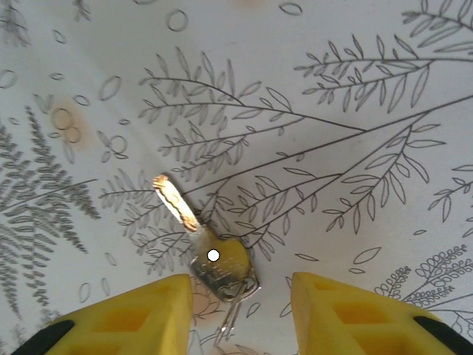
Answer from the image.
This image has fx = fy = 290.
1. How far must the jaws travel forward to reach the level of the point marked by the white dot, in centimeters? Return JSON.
{"estimate_cm": 1.3}
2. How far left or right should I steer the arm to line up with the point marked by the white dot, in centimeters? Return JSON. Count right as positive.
{"right_cm": -1.0}
